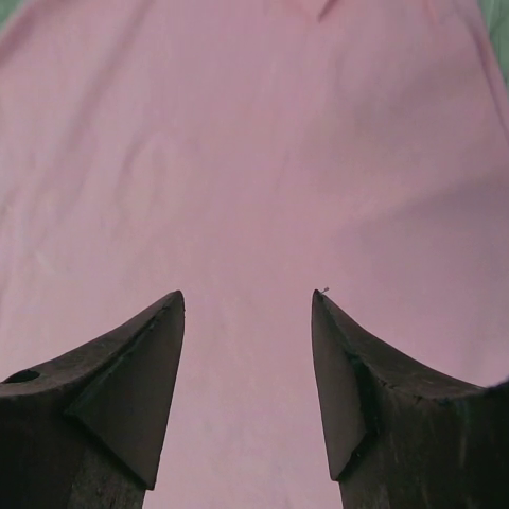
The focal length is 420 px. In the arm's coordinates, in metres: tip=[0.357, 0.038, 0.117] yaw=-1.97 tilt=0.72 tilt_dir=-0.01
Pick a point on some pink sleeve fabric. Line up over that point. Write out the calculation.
Pink sleeve fabric: at (246, 154)
Spot straight below the gripper: (311, 247)
Error right in the image ≈ -0.040 m
Error up in the image ≈ 0.055 m
Image right, in the arm's axes = (cos(yaw), sin(yaw)) = (cos(-1.97), sin(-1.97)) = (-0.389, -0.921)
Image up, in the arm's axes = (-sin(yaw), cos(yaw)) = (0.921, -0.389)
Move = error right × image right + error up × image up = -0.040 × (-0.389, -0.921) + 0.055 × (0.921, -0.389) = (0.066, 0.015) m
Target = tip + move = (0.357, 0.038) + (0.066, 0.015) = (0.423, 0.053) m
Length of the move = √(0.066² + 0.015²) = 0.068 m
Lined up to begin with (within 0.02 m)? 0.068 ≥ 0.02, so no
